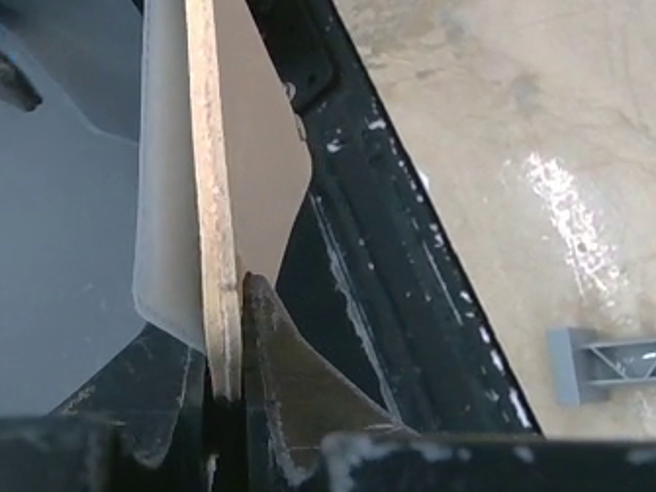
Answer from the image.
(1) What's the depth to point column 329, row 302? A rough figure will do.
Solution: 0.44 m.
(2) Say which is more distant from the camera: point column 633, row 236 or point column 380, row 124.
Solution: Point column 380, row 124.
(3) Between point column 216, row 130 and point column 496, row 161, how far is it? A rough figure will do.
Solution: 0.30 m.
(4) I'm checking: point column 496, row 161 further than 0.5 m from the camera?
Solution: Nope.
